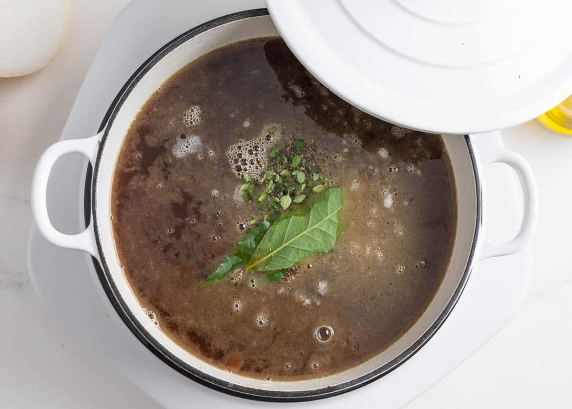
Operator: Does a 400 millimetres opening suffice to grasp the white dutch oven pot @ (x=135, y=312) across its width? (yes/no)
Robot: Yes
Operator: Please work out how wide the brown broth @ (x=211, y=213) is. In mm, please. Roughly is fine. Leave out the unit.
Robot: 245
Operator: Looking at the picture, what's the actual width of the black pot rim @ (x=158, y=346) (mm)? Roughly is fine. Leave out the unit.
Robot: 250
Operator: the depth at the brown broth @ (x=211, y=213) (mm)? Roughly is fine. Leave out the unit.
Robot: 585
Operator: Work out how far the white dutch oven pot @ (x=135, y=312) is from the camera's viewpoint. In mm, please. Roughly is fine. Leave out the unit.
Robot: 568
